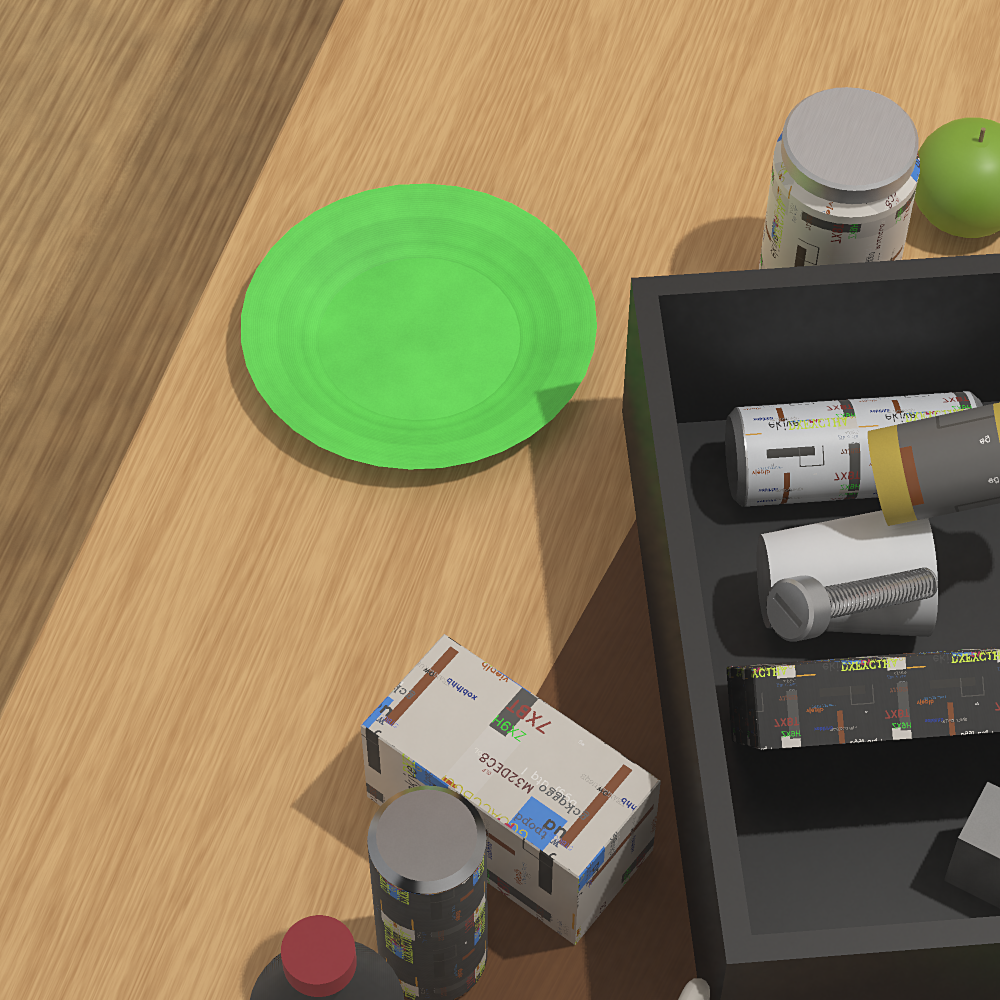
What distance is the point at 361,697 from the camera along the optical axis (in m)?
1.362

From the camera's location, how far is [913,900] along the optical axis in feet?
4.250

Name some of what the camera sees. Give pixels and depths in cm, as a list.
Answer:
- plate (418, 326): 148.7 cm

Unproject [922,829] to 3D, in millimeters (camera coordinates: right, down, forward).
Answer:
(211, 165, 1316)

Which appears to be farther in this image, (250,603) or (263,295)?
(263,295)

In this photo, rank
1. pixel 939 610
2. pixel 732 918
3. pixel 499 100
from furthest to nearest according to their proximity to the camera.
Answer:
1. pixel 499 100
2. pixel 939 610
3. pixel 732 918

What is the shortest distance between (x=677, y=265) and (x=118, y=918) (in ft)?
1.636

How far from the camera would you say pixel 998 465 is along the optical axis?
1294mm

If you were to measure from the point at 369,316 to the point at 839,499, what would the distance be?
288 millimetres

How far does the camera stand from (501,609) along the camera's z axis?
4.562ft

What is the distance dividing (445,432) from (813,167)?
0.802ft

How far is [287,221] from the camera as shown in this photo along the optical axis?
5.032 feet

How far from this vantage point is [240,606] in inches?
54.79

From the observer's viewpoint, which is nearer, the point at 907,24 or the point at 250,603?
the point at 250,603

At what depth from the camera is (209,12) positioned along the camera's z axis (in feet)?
9.188

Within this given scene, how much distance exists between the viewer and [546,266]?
1.497 meters

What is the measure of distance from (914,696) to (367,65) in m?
0.572

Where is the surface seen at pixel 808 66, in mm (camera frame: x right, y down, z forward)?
(187, -263, 1599)
